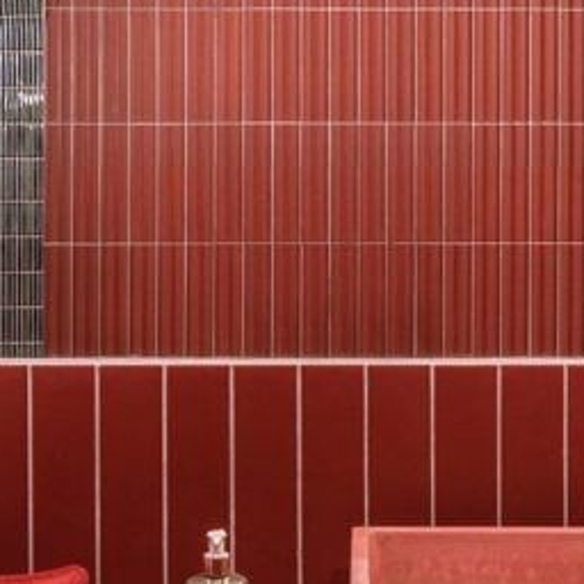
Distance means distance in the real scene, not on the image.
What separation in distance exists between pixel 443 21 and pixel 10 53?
1.84ft

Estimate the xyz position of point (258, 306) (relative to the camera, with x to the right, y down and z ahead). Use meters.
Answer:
(-0.04, 0.02, 1.98)

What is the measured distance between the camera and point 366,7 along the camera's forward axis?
1.93 meters

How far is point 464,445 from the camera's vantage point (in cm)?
196

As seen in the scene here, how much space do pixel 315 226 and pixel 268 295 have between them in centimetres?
11

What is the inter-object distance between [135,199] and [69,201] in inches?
3.4

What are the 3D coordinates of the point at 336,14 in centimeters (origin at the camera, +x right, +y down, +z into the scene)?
(6, -36, 193)

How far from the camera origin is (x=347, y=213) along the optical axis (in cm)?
197

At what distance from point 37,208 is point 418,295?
1.65 ft

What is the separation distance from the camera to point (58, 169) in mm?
1972

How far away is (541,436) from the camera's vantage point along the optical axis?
1.96m

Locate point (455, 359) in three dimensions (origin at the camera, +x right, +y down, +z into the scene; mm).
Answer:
(210, 86, 1962)

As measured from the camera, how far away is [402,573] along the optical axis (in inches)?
75.3

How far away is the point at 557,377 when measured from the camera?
6.40ft

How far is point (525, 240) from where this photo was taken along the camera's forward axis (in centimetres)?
193

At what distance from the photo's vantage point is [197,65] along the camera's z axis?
76.7 inches

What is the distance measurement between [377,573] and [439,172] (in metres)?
0.51

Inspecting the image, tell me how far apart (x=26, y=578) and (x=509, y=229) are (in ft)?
2.39
